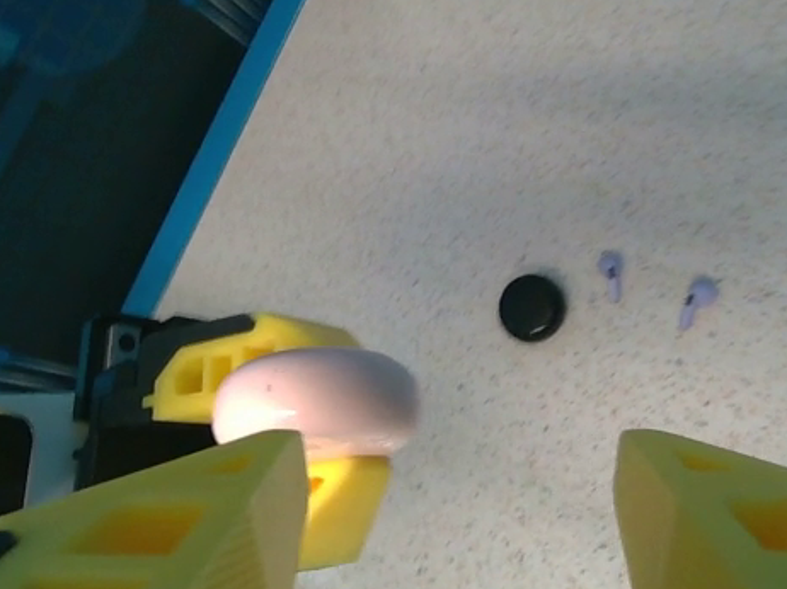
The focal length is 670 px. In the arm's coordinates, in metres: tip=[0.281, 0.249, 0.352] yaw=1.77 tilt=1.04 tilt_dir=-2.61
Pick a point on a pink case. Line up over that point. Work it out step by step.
Pink case: at (317, 400)
Where the gripper would land: (770, 539)
Gap right in the picture ≈ -0.049 m
Gap up in the picture ≈ 0.019 m
Picture right, in the arm's axes = (cos(yaw), sin(yaw)) = (cos(1.77), sin(1.77)) = (-0.198, 0.980)
Picture up, in the arm's axes = (-sin(yaw), cos(yaw)) = (-0.980, -0.198)
Move = gap right * picture right + gap up * picture up = -0.049 * (-0.198, 0.980) + 0.019 * (-0.980, -0.198) = (-0.009, -0.052) m
New position = tip + move = (0.281, 0.249) + (-0.009, -0.052) = (0.272, 0.197) m
Length of the move = sqrt((-0.009)^2 + (-0.052)^2) = 0.053 m
Already lined up (within 0.02 m)? 0.053 >= 0.02, so no
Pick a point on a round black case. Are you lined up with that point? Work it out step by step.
Round black case: at (532, 308)
Where the gripper would land: (770, 539)
Gap right in the picture ≈ -0.119 m
Gap up in the picture ≈ 0.147 m
Picture right, in the arm's axes = (cos(yaw), sin(yaw)) = (cos(1.77), sin(1.77)) = (-0.198, 0.980)
Picture up, in the arm's axes = (-sin(yaw), cos(yaw)) = (-0.980, -0.198)
Move = gap right * picture right + gap up * picture up = -0.119 * (-0.198, 0.980) + 0.147 * (-0.980, -0.198) = (-0.120, -0.146) m
New position = tip + move = (0.281, 0.249) + (-0.120, -0.146) = (0.161, 0.103) m
Length of the move = sqrt((-0.120)^2 + (-0.146)^2) = 0.189 m
Lined up (within 0.02 m)? 0.189 >= 0.02, so no
